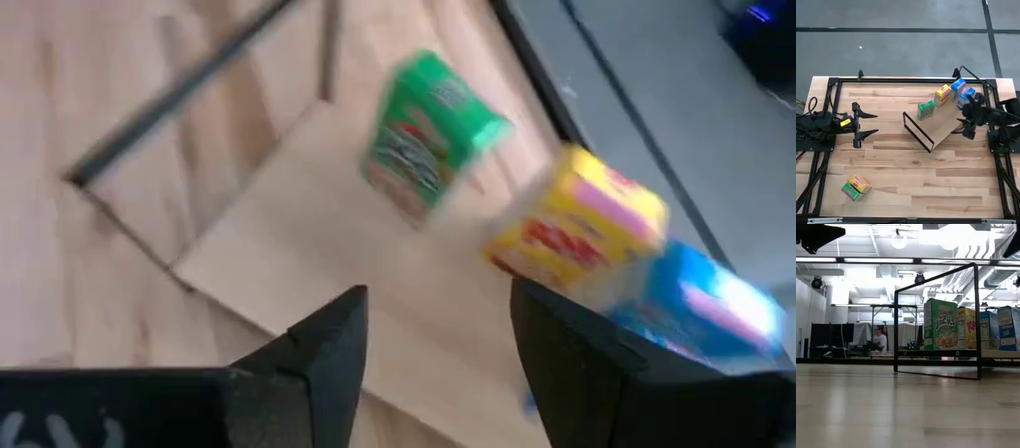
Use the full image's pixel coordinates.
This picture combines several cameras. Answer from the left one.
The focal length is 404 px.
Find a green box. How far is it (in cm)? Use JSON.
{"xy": [427, 135], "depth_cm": 26.0}
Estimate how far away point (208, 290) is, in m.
0.287
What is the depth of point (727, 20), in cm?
239.4
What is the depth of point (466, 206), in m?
0.368
